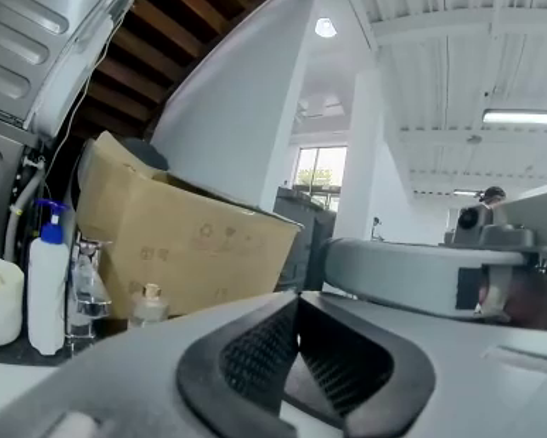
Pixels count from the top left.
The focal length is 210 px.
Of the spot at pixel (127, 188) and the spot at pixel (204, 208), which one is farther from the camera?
spot at pixel (204, 208)

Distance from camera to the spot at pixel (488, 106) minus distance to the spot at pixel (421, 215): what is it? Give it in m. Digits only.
-3.19

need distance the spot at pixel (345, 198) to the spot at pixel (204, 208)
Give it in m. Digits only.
1.35

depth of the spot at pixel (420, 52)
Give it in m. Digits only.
1.39

